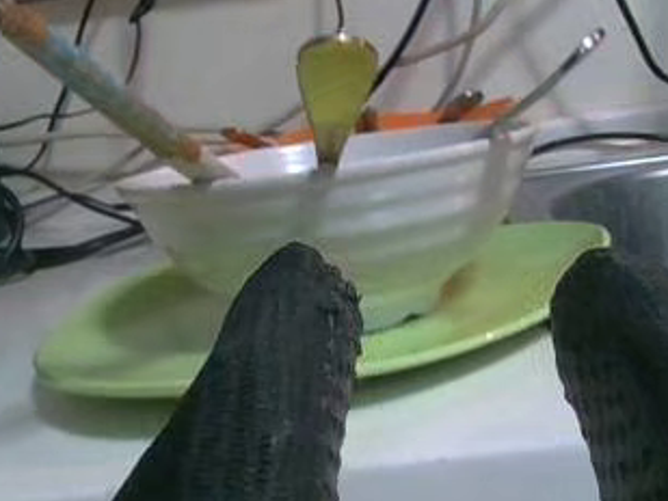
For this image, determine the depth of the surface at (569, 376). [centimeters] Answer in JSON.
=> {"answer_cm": 9.6}
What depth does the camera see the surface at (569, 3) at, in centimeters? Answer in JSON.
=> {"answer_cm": 72.1}
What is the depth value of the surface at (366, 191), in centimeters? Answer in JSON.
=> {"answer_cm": 27.4}
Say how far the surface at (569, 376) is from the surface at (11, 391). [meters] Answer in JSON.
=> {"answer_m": 0.292}
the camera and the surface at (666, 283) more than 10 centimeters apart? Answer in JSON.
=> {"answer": false}
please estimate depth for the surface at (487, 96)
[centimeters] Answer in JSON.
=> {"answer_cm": 74.8}
